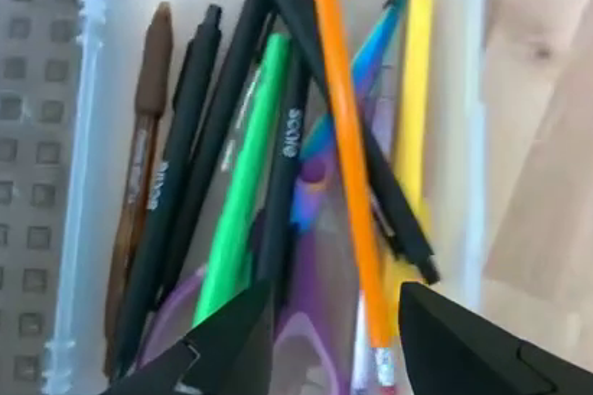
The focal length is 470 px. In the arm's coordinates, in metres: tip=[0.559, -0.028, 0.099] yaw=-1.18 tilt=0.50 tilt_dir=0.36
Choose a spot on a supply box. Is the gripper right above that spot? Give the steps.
Supply box: pixel (463, 141)
Where the gripper would land: (318, 297)
Error right in the picture ≈ 0.060 m
Error up in the picture ≈ 0.063 m
Picture right, in the arm's axes = (cos(yaw), sin(yaw)) = (cos(-1.18), sin(-1.18)) = (0.381, -0.925)
Picture up, in the arm's axes = (-sin(yaw), cos(yaw)) = (0.925, 0.381)
Move = error right × picture right + error up × picture up = 0.060 × (0.381, -0.925) + 0.063 × (0.925, 0.381) = (0.081, -0.031) m
Goal = tip + move = (0.559, -0.028) + (0.081, -0.031) = (0.640, -0.059) m
Length of the move = √(0.081² + (-0.031)²) = 0.087 m
Lined up (within 0.02 m)? 0.087 ≥ 0.02, so no
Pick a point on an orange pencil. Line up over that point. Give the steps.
Orange pencil: pixel (345, 157)
Where the gripper would land: (318, 297)
Error right in the picture ≈ 0.008 m
Error up in the picture ≈ 0.049 m
Picture right, in the arm's axes = (cos(yaw), sin(yaw)) = (cos(-1.18), sin(-1.18)) = (0.381, -0.925)
Picture up, in the arm's axes = (-sin(yaw), cos(yaw)) = (0.925, 0.381)
Move = error right × picture right + error up × picture up = 0.008 × (0.381, -0.925) + 0.049 × (0.925, 0.381) = (0.048, 0.011) m
Goal = tip + move = (0.559, -0.028) + (0.048, 0.011) = (0.607, -0.017) m
Length of the move = √(0.048² + 0.011²) = 0.049 m
Already lined up (within 0.02 m)? 0.049 ≥ 0.02, so no
